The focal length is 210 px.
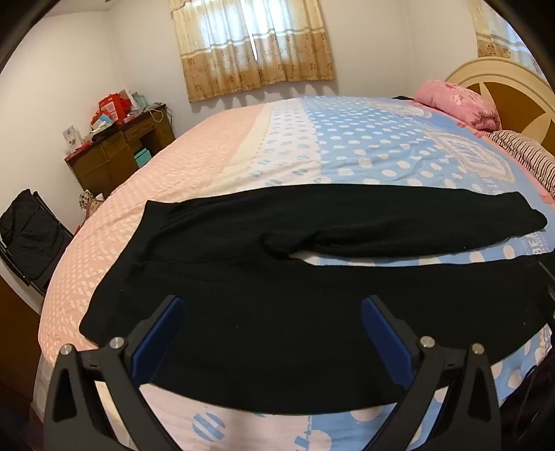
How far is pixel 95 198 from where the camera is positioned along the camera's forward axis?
134.1 centimetres

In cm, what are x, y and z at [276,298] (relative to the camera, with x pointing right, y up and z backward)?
(0.5, -5.5, -18.6)

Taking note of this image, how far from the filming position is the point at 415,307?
0.152 meters

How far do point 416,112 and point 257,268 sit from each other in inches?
42.64

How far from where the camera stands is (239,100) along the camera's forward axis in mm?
1858

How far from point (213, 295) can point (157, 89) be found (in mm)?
2579

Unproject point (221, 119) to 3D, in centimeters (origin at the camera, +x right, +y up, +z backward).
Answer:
(-26.3, 63.1, -98.7)

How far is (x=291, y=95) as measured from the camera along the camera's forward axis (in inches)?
70.82

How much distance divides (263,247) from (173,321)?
0.151 m

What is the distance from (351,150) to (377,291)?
347 millimetres

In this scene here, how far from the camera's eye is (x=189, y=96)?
175.7cm

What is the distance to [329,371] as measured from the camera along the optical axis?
133 mm

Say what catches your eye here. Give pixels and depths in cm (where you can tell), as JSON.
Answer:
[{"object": "pink pillow", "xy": [458, 101]}, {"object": "black pants", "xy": [278, 243], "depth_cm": 23.3}, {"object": "bed", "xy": [364, 146], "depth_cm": 42.6}, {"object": "wooden desk", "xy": [114, 153], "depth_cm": 125.9}]

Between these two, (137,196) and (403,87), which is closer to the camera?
(137,196)

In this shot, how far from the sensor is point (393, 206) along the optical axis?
0.260 metres

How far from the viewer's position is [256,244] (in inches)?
9.27

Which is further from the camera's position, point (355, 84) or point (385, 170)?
point (355, 84)

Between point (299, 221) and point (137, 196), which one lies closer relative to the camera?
point (299, 221)
